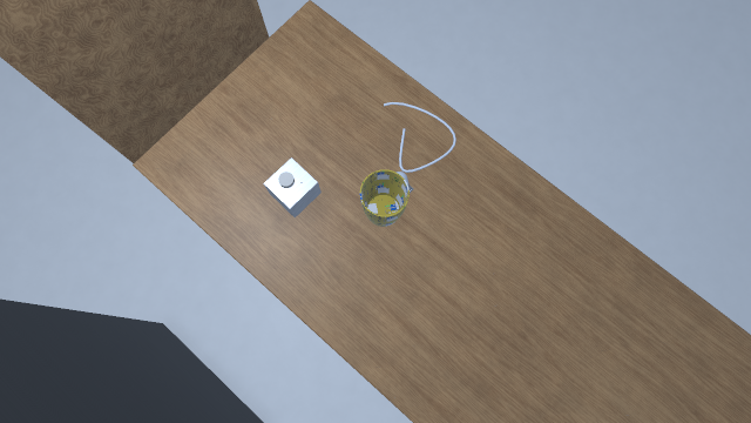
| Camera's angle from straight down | 16 deg |
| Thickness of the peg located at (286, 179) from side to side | 0.03 m |
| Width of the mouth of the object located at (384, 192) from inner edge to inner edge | 0.08 m |
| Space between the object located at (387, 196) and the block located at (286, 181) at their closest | 0.08 m |
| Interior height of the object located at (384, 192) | 0.10 m |
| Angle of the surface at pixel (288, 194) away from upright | 88 deg |
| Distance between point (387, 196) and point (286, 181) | 0.19 m |
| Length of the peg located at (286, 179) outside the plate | 0.01 m |
